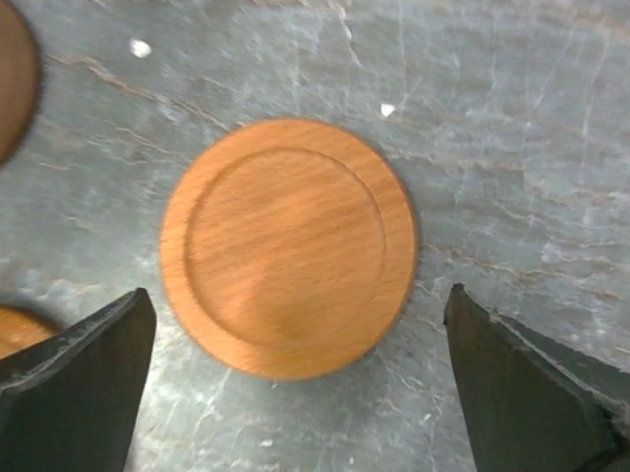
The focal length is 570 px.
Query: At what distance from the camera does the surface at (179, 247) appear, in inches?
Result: Approx. 7.9 inches
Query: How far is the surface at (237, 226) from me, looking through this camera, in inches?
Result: Approx. 7.8 inches
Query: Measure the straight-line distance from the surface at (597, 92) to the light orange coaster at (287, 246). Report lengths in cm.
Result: Approx. 11.9 centimetres
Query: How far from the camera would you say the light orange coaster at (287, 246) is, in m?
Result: Approx. 0.196 metres
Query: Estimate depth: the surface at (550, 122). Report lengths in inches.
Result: Approx. 7.8 inches
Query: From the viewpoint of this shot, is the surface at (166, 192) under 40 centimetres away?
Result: Yes
